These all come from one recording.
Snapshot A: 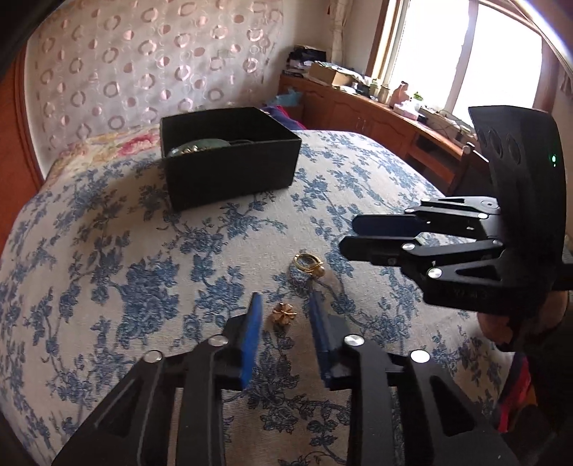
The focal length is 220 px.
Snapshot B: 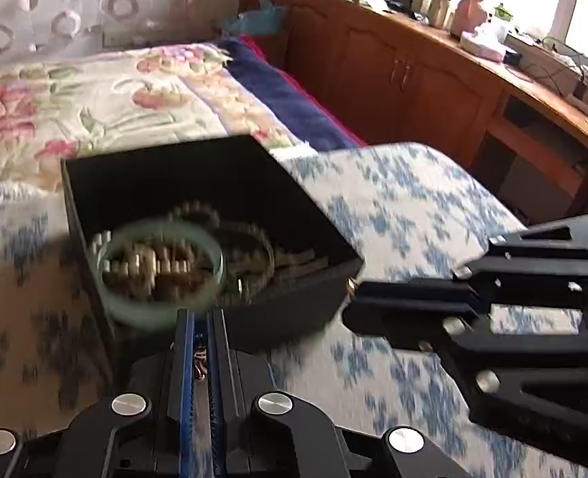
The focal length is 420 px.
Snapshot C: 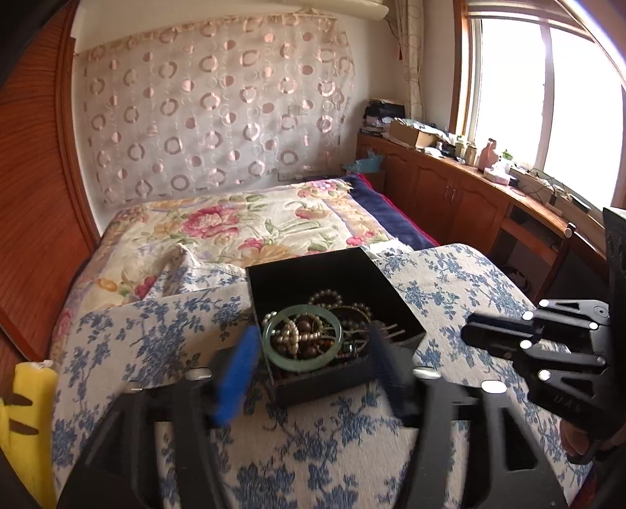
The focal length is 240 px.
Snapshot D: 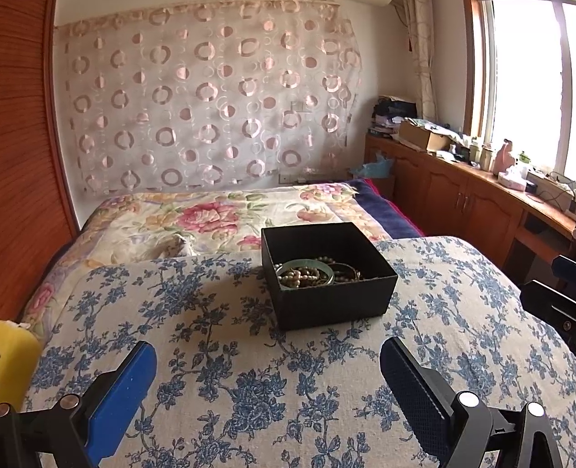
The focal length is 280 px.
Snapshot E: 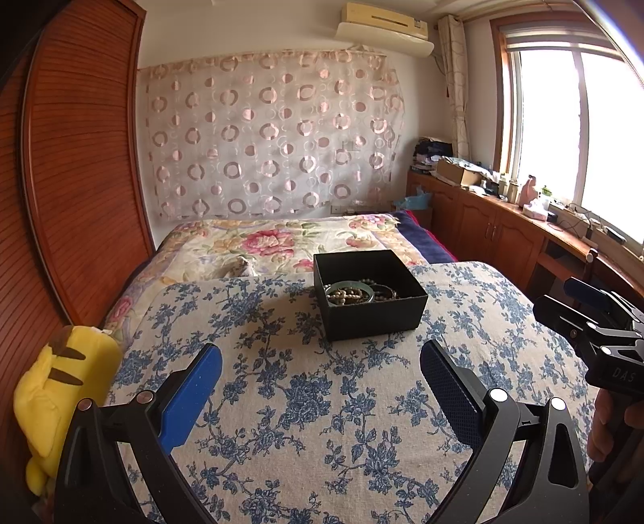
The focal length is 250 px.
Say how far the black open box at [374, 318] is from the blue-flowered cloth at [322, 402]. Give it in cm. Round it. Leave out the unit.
12
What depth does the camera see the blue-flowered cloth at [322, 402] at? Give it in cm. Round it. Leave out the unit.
23
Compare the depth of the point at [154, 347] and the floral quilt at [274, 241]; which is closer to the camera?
point at [154, 347]
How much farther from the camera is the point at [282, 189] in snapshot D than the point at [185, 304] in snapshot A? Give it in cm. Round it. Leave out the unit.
132
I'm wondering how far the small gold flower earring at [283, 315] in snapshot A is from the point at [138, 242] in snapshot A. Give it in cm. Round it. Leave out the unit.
13
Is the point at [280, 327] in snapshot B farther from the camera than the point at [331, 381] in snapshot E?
Nope
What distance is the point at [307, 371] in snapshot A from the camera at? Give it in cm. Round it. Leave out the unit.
12
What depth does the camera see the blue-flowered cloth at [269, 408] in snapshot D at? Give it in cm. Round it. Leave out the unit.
20
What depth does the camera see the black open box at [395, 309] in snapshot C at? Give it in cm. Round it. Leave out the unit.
21
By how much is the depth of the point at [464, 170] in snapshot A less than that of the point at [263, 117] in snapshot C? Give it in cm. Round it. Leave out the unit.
104
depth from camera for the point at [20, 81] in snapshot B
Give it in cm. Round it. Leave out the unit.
92
